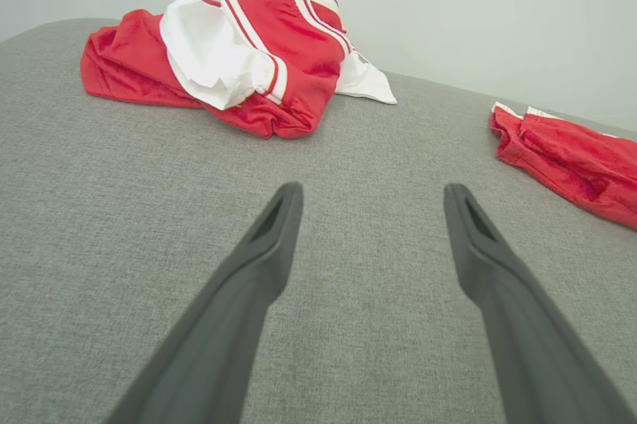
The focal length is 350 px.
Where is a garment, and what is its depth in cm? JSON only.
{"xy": [247, 56], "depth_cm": 26.9}
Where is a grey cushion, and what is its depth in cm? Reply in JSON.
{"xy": [82, 199], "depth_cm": 20.5}
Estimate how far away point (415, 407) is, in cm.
17.5
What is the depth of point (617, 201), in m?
0.296
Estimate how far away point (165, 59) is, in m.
0.278
